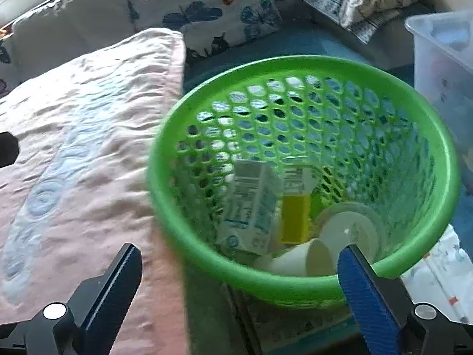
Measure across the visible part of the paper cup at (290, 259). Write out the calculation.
Actual span ~ 8.3 cm
Endpoints: (255, 263), (331, 256)
Span in pixels = sqrt((331 - 255)**2 + (263 - 256)**2) = 76 px
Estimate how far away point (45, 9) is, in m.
1.013
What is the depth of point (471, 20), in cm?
52.1
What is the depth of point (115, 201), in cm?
24.7
